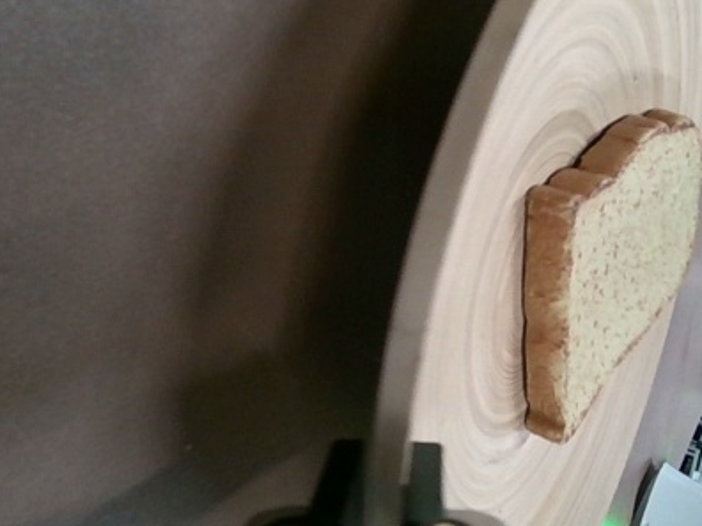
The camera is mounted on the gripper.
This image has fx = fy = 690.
Report the depth value at point (197, 300). A rough figure will do.
Answer:
~146 millimetres
What's the depth to point (451, 358)? A rough figure will do.
Answer:
~213 millimetres
What is the distance between point (451, 358) and point (226, 167), measured point to point? A rough figure will do.
Answer:
~103 millimetres
